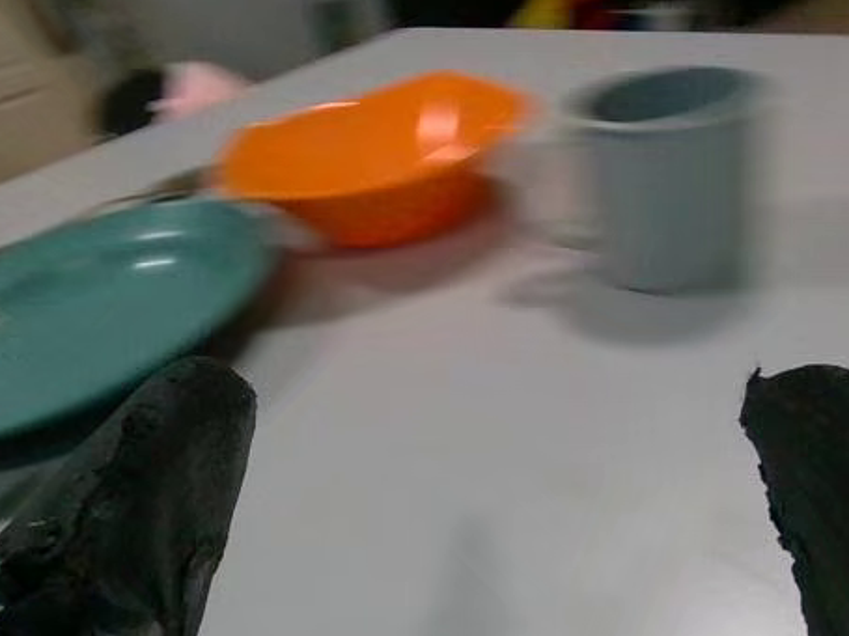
Question: Not the length, the width: how wide is the mug in m? Tell me briefly.
Answer: I'd put it at 0.067 meters.

Question: how long is the mug
I need it in m. Tell me briefly.
Answer: I'd say 0.100 meters.

Question: Need depth of the mug from the camera. I need it in m. Tell me briefly.
Answer: About 0.288 meters.

